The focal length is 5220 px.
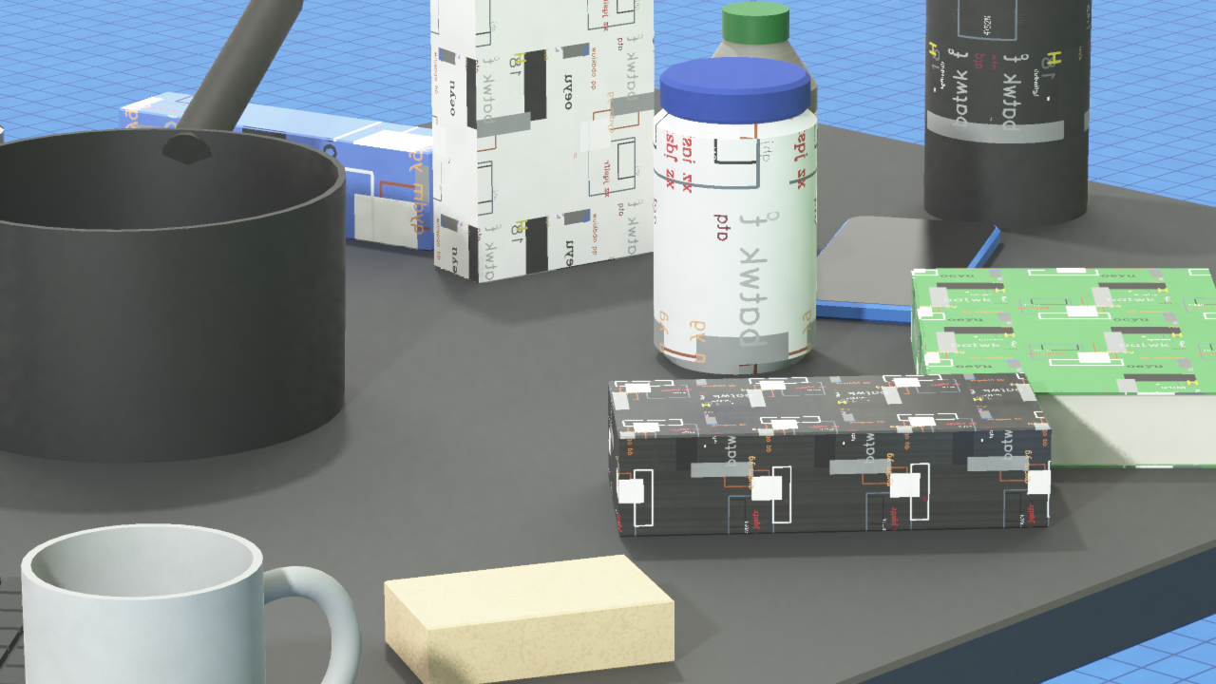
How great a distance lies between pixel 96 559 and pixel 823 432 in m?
0.356

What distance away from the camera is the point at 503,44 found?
228.6 centimetres

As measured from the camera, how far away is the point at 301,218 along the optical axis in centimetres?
206.5

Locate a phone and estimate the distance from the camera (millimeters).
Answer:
[887, 261], 2310 millimeters

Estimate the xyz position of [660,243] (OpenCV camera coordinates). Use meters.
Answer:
(0.022, -0.041, 2.170)

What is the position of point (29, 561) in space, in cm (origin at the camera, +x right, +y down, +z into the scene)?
(-18.5, 7.0, 167.1)

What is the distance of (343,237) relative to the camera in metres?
2.109

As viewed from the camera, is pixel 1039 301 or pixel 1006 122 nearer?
pixel 1039 301

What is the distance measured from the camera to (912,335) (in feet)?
7.230

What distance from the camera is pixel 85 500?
2.012 meters

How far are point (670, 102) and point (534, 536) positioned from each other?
0.848 ft

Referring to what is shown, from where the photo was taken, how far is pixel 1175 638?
4080 mm

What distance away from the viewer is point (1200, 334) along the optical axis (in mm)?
2113

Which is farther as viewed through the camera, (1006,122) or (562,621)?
(1006,122)

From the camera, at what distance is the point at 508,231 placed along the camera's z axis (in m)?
2.310

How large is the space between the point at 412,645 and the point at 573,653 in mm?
56

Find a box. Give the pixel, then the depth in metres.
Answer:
(529,621), 1.807 metres

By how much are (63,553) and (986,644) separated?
0.357 m

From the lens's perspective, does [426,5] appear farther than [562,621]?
Yes
